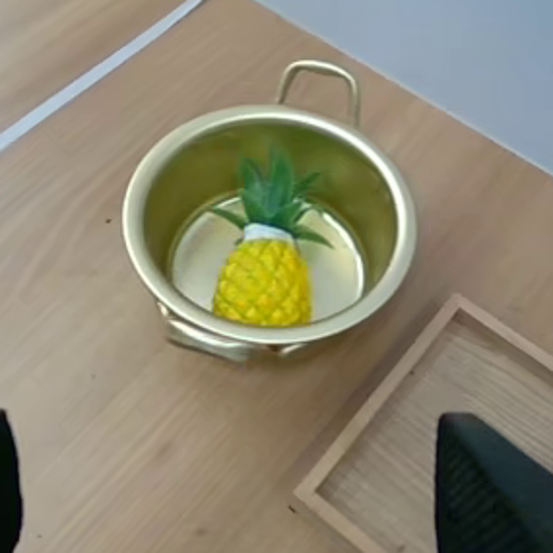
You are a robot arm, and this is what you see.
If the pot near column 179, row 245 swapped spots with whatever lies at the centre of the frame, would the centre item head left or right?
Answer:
Left.
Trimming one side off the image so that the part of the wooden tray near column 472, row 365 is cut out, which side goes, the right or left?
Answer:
Right.
